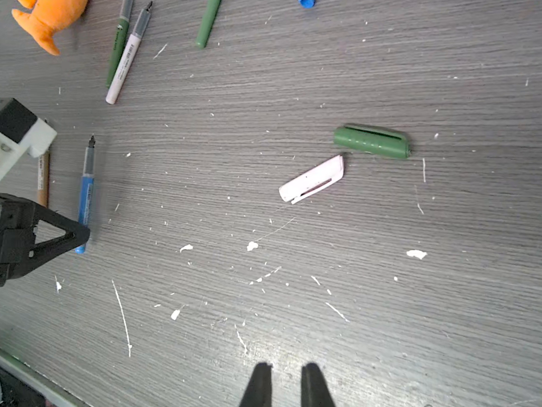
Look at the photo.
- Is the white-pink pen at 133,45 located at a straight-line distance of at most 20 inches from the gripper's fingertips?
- Yes
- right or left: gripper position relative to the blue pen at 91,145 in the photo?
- Right
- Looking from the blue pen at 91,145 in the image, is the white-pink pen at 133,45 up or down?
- Up
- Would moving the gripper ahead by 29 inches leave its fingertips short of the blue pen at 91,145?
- No
